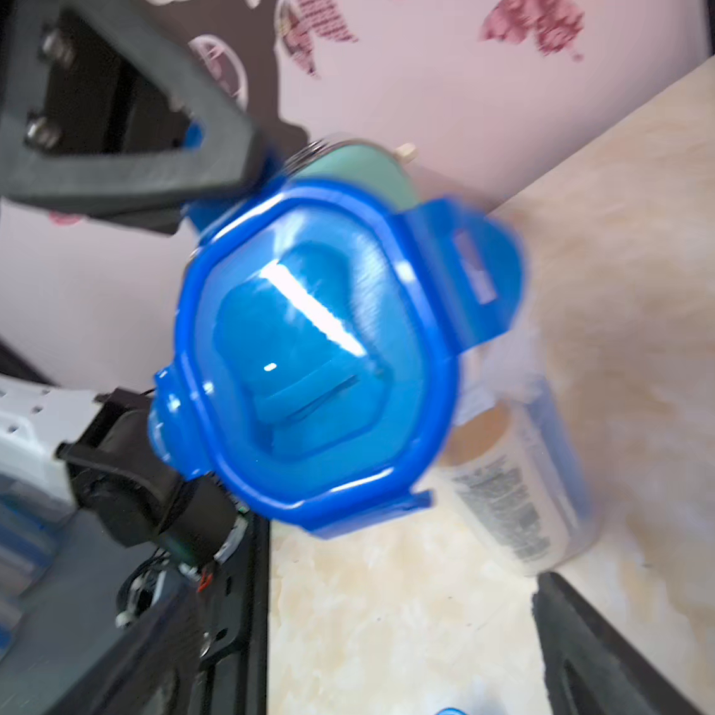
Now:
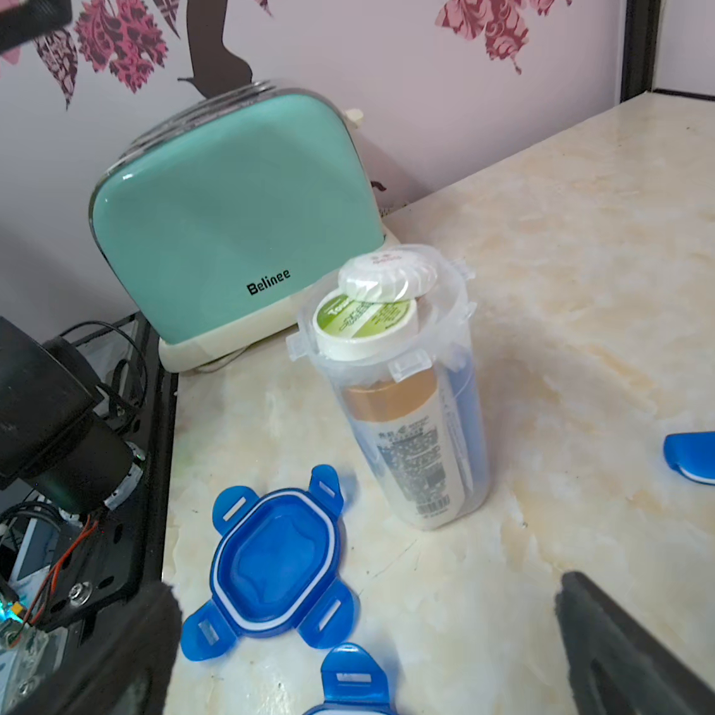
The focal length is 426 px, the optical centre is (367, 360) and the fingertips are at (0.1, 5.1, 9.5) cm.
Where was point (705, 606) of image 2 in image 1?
out of view
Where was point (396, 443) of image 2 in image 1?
[474, 486]
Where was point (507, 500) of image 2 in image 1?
[622, 538]
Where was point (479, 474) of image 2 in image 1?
[584, 509]
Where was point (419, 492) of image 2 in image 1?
[512, 535]
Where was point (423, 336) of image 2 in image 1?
[481, 372]
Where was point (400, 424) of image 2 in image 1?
[475, 466]
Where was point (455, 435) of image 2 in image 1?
[545, 469]
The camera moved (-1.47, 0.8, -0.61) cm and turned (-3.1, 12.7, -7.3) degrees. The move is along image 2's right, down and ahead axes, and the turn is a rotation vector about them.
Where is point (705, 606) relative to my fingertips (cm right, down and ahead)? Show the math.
Match in image 1: out of view, so can't triangulate
Depth ≈ 19.3 cm
Right of the camera ≈ 15.4 cm
Down from the camera ≈ 10.4 cm
From the fingertips = (right, down, depth) - fingertips = (15.4, 10.4, 19.3) - (0.1, 5.1, 9.5) = (15.3, 5.3, 9.8) cm
Between the fingers? no
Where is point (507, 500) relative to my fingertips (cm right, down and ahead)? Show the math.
Match in image 1: (622, 538)
Lens distortion: small, but non-square pixels can throw off triangulation
Depth ≈ 25.6 cm
Right of the camera ≈ 8.5 cm
Down from the camera ≈ 7.8 cm
From the fingertips = (right, down, depth) - fingertips = (8.5, 7.8, 25.6) - (0.1, 5.1, 9.5) = (8.4, 2.7, 16.1) cm
Between the fingers? no
